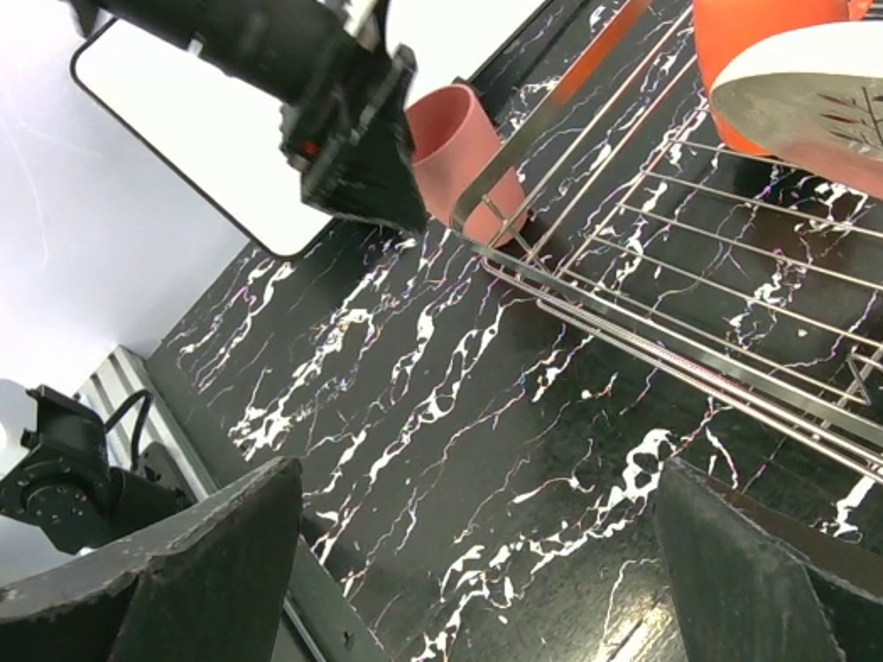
**If a pointer moved straight across the picture from left to right, would it pass the glossy orange ceramic mug at (740,9) before the pink cup at (456,139)?
1: no
2: yes**
1

**Is the glossy orange ceramic mug at (740,9) more or less of a hazard to an arm working on the right side of the view than to one on the left?
1: less
2: more**
2

**Trimming the picture strip by strip from its bottom, does the pink cup at (456,139) survive longer than the glossy orange ceramic mug at (740,9)?
1: no
2: yes**
1

